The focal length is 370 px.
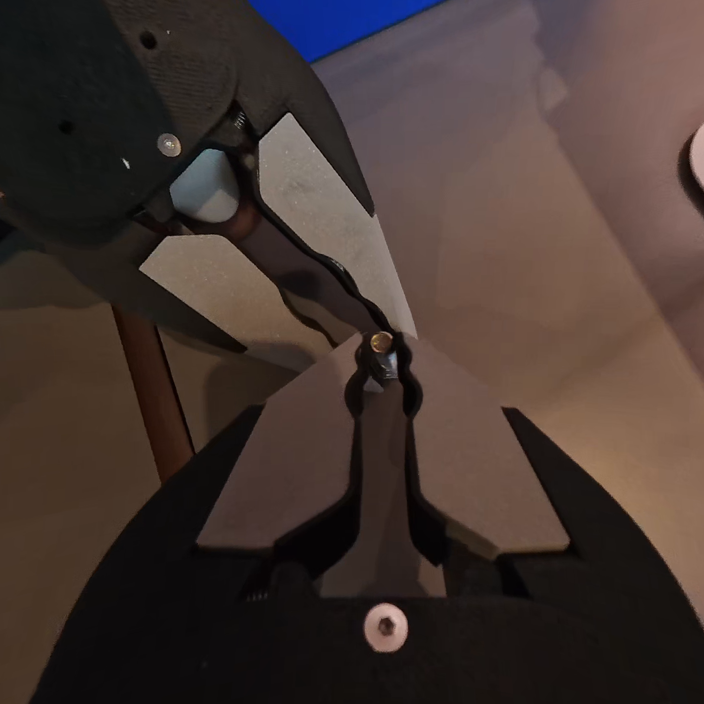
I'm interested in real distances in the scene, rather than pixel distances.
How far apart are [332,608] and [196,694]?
18 millimetres

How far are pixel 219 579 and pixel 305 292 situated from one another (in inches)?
6.01

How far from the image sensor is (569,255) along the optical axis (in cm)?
17.4

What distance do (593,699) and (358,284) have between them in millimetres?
124

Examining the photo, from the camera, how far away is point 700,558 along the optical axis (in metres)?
0.132

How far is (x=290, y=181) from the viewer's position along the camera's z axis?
12.5 cm

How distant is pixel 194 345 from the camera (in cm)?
20.1

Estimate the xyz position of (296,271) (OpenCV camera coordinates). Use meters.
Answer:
(-0.027, -0.041, 0.201)

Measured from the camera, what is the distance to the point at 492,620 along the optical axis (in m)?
0.047

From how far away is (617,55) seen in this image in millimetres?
195

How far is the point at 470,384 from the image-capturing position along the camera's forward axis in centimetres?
10.0

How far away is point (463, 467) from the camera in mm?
75

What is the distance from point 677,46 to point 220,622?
0.305 metres

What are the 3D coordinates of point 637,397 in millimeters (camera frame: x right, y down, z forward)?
(126, 21, 152)

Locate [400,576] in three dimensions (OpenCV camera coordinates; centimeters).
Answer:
(2.1, 9.7, 15.3)

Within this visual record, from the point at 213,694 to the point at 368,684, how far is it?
1.8cm

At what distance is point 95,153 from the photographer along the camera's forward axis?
0.353ft

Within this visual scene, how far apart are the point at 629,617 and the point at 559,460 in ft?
0.101
